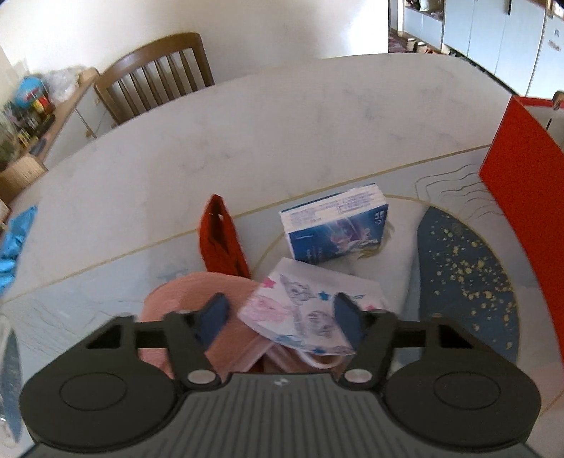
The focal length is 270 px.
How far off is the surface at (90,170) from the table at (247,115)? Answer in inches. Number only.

11.6

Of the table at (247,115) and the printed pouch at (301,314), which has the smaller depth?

printed pouch

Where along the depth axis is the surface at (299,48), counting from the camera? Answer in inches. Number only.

38.2

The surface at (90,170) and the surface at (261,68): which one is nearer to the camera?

surface at (90,170)

